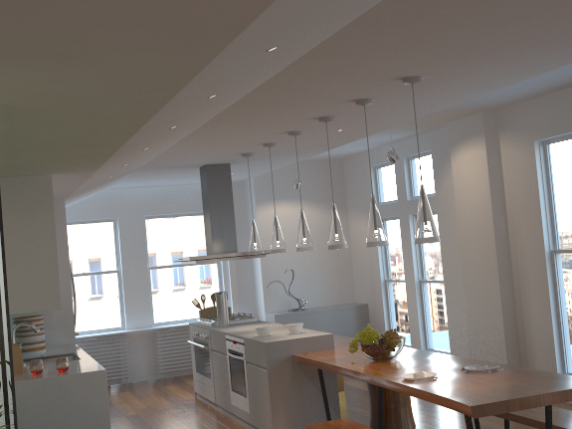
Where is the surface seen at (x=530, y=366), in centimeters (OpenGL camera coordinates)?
(229, -142, -818)

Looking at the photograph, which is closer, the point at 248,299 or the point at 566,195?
the point at 566,195

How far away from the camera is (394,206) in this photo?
35.2 feet

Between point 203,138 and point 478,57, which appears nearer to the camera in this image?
point 478,57

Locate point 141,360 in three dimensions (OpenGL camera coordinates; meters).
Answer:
(-1.88, -1.91, -11.68)

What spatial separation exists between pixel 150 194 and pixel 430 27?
8273mm

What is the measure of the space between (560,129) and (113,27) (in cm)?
569

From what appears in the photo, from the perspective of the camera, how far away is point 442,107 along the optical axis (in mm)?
6559

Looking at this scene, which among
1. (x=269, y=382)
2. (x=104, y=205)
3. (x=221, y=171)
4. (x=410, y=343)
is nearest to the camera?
(x=269, y=382)

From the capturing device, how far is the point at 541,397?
4.58 metres

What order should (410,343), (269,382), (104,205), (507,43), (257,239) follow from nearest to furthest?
(507,43), (269,382), (257,239), (410,343), (104,205)

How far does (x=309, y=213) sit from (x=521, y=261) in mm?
4245

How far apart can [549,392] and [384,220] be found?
6.71 meters

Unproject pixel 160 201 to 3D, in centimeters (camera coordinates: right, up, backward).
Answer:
(-167, 17, -1189)

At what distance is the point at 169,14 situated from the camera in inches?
97.2

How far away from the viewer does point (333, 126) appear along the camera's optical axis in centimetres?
718

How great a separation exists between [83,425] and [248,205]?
19.4ft

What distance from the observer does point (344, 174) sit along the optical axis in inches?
478

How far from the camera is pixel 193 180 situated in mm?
11306

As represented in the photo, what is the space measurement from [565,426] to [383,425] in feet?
7.51

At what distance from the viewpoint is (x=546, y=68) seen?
5.27m

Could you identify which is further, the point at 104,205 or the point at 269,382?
the point at 104,205

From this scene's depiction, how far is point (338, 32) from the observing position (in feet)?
12.9
